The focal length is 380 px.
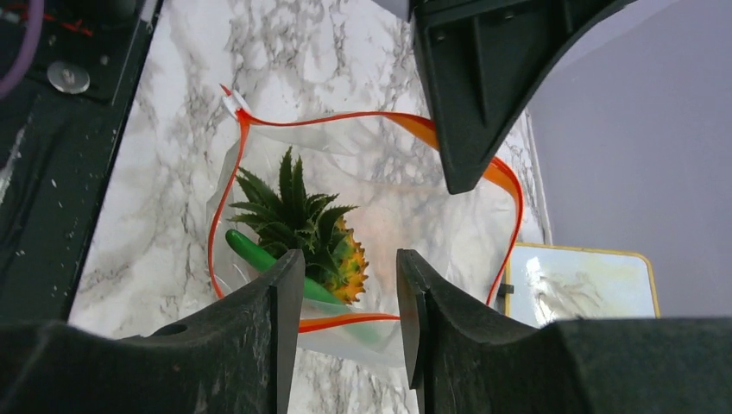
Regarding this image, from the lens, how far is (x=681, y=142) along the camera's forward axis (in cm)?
61.1

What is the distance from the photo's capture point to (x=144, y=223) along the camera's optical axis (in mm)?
339

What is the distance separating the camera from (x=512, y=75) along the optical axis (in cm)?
16.7

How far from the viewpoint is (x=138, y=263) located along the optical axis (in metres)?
0.327

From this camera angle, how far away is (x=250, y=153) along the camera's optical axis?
16.38 inches

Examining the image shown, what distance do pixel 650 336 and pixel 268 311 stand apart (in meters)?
0.078

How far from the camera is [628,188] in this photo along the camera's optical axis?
66.2 centimetres

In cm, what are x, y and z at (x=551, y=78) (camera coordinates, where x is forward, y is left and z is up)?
(84.2, -41.4, 29.9)

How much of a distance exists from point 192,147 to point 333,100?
0.671ft

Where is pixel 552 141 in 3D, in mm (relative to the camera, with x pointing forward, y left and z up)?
(806, -399, 149)

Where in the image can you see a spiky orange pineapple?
(326, 238)

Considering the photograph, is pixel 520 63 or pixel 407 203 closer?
pixel 520 63

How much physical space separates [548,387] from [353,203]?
0.448 m

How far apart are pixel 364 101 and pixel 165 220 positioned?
12.52 inches

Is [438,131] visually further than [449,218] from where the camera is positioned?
No

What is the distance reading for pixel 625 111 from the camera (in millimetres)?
695

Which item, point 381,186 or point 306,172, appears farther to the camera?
point 381,186

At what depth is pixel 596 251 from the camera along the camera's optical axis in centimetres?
58.4

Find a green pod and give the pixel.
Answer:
[250, 251]
